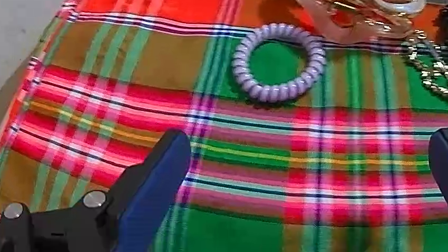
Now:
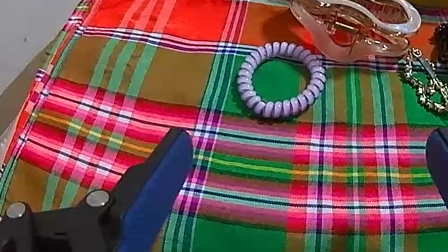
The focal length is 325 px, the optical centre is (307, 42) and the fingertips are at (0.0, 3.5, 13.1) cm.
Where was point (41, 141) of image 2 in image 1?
[32, 130]
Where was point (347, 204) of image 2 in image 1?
[347, 194]
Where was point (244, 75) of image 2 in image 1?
[240, 57]
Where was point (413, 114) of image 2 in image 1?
[417, 98]
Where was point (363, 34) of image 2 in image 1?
[364, 15]
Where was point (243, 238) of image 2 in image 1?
[239, 230]
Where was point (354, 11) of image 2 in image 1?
out of view
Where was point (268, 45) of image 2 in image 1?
[265, 27]
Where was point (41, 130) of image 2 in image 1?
[32, 119]
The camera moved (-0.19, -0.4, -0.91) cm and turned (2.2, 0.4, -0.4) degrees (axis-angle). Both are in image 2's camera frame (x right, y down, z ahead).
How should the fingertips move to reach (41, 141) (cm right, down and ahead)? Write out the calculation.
Same point in image 1: (32, 130)
Lens distortion: too large to triangulate
Estimated depth ≈ 14.4 cm
Right of the camera ≈ -16.6 cm
Down from the camera ≈ 6.2 cm
From the fingertips = (right, down, depth) - fingertips = (-16.6, 6.2, 14.4) - (0.0, 3.5, 13.1) = (-16.6, 2.7, 1.3) cm
Would the fingertips close on that exact spot? no
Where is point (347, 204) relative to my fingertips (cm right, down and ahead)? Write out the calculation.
Same point in image 1: (347, 194)
Lens distortion: too large to triangulate
Estimated depth ≈ 14.6 cm
Right of the camera ≈ 2.0 cm
Down from the camera ≈ 8.1 cm
From the fingertips = (right, down, depth) - fingertips = (2.0, 8.1, 14.6) - (0.0, 3.5, 13.1) = (2.0, 4.6, 1.5) cm
Would the fingertips close on that exact spot? no
